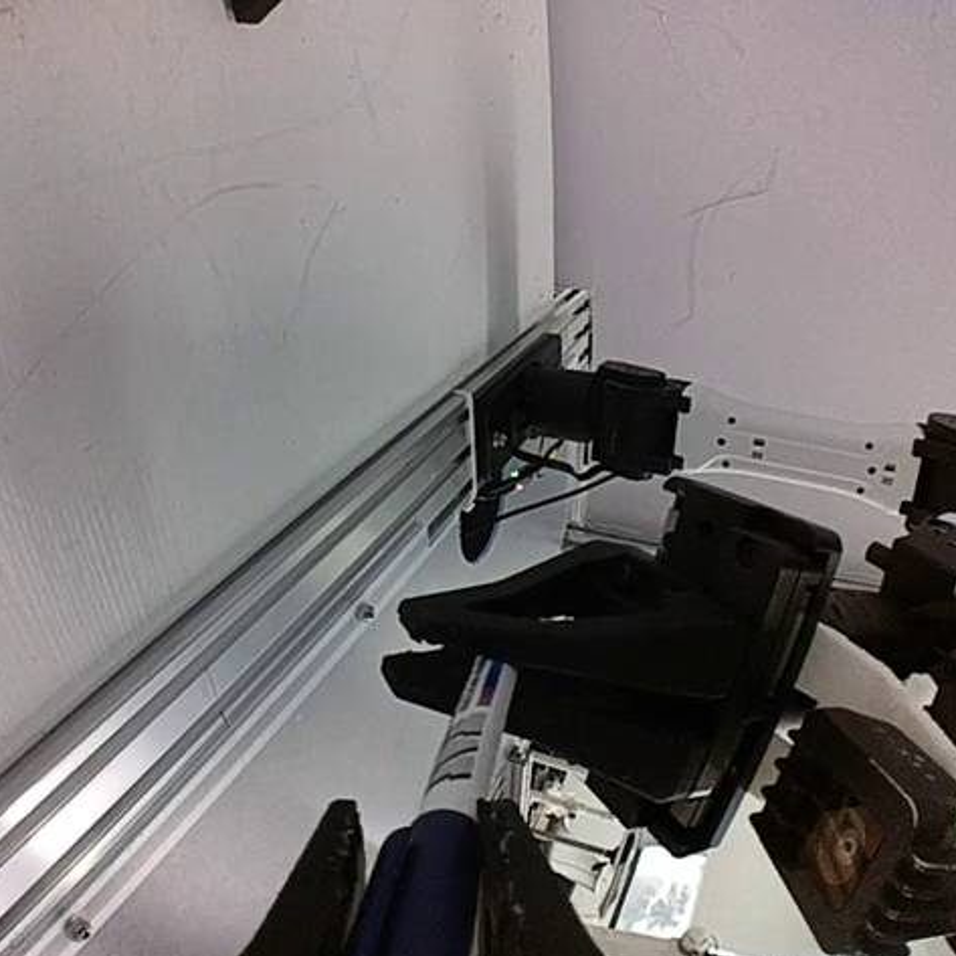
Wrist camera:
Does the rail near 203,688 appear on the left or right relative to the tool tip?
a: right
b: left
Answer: b
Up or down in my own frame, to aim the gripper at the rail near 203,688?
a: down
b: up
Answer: a
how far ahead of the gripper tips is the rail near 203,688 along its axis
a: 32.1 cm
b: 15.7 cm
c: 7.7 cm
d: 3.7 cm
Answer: b
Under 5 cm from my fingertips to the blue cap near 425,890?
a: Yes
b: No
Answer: a
